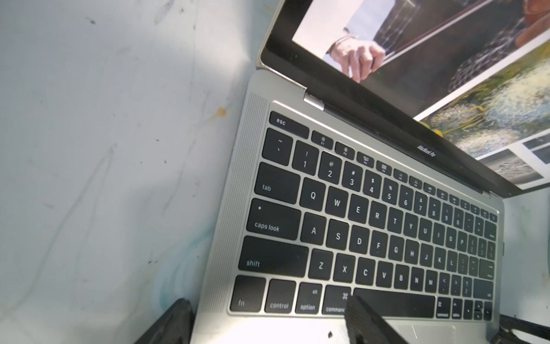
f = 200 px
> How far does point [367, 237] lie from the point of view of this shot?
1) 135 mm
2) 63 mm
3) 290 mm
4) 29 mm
1) 135 mm
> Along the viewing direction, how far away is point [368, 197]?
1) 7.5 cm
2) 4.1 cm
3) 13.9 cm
3) 13.9 cm
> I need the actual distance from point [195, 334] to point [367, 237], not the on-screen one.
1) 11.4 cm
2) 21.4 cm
1) 11.4 cm
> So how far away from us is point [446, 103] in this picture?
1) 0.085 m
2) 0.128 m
2) 0.128 m
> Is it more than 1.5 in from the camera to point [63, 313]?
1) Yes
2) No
1) Yes
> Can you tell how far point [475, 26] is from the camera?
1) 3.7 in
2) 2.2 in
1) 3.7 in
